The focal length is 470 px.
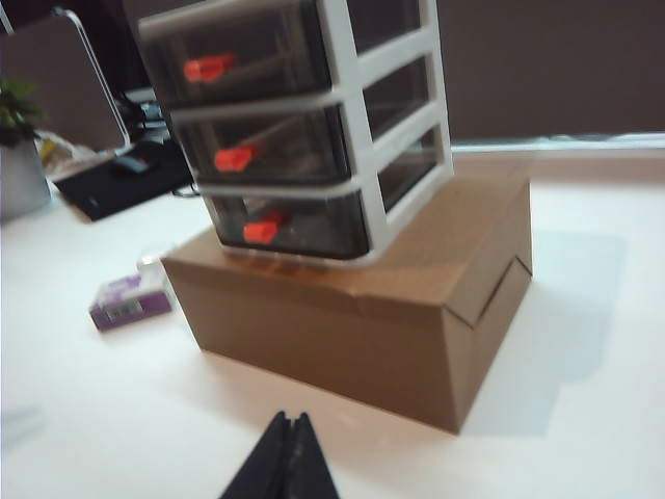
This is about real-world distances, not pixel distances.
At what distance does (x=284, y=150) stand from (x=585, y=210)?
0.346 m

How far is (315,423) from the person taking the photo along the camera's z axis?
0.311 m

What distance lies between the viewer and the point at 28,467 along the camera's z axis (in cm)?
33.3

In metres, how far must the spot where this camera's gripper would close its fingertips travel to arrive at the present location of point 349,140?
0.191

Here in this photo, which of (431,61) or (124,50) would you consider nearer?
(431,61)

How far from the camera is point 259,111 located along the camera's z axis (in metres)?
0.267

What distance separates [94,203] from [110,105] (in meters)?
0.495

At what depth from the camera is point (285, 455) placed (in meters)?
0.090

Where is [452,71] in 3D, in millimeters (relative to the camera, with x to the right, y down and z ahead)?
(157, -243, 652)

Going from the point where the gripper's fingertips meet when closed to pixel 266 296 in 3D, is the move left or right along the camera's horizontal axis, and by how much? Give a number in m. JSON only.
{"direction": "left", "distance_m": 0.040}

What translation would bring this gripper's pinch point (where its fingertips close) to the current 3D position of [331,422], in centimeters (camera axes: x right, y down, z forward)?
(0.5, 7.7, 21.3)

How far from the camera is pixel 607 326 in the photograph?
0.330 metres

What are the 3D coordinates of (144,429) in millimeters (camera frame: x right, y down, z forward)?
(-139, 130, 340)

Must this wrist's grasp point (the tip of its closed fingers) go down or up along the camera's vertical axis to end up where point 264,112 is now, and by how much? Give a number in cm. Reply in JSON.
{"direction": "up", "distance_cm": 11.3}

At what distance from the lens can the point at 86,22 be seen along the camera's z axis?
1.248 m

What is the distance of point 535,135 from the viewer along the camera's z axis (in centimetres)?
63.7

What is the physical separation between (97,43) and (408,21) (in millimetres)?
1244

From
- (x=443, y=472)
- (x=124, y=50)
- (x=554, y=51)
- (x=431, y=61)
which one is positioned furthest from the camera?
(x=124, y=50)

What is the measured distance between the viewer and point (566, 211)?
1.593ft

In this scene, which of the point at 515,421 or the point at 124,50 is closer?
the point at 515,421

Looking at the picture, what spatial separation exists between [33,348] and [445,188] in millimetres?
429

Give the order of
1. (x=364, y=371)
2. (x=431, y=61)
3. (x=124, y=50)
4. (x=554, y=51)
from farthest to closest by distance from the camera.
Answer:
(x=124, y=50) → (x=554, y=51) → (x=431, y=61) → (x=364, y=371)

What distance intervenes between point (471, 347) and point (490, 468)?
6.5cm

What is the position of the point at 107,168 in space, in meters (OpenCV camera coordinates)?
(-0.495, -0.169, 1.018)

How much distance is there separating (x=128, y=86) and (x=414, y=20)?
130.7 cm

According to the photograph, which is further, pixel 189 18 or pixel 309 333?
pixel 309 333

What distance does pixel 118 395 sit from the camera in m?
0.382
